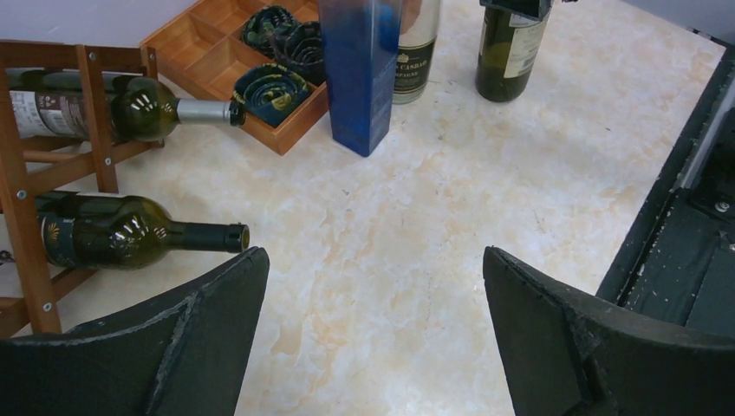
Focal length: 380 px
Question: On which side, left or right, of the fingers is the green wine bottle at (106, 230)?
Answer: left

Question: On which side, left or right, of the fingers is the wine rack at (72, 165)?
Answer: left

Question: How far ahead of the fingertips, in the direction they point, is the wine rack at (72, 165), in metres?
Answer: about 0.184 m

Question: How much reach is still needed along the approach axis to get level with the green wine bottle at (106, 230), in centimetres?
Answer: about 12.1 cm

